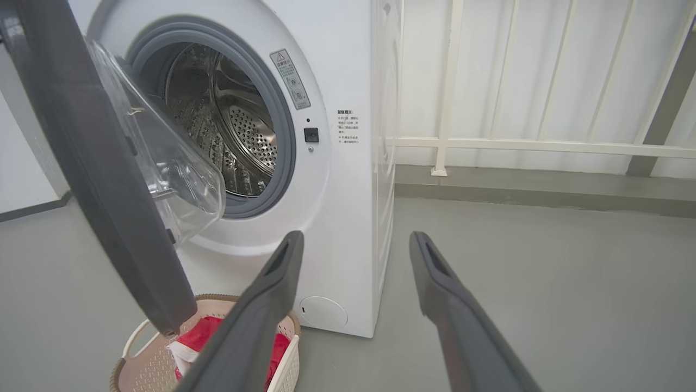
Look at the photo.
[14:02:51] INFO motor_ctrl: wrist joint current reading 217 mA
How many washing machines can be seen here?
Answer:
Just one
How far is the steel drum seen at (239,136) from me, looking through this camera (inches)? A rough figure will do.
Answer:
34 inches
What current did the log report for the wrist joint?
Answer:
217 mA
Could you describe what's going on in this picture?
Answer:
A white front-loading washing machine stands with its round door swung open, showing an empty-looking metal interior. Below it sits a laundry basket holding some red and white fabric. Two dark gripper fingers reach in from the bottom edge, and pale railings run along the background.
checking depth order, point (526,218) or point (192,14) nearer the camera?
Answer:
Point (192,14)
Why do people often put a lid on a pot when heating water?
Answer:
A lid traps heat and steam, so the water comes to a boil faster.
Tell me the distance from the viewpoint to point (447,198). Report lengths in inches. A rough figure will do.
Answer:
47 inches
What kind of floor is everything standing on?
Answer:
A smooth grey floor
